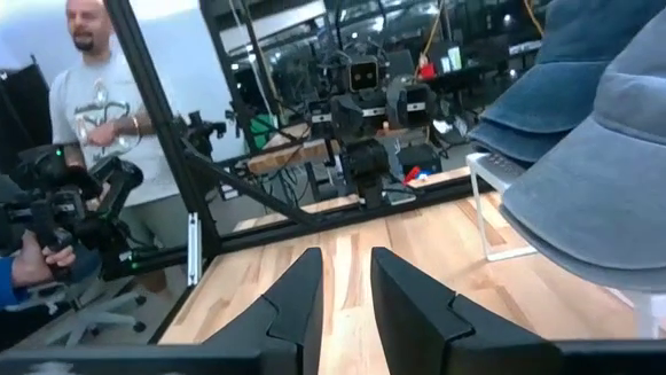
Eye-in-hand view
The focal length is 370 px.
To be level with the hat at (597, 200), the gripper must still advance 97 mm.
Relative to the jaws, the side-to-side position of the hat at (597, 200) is 144 mm right.
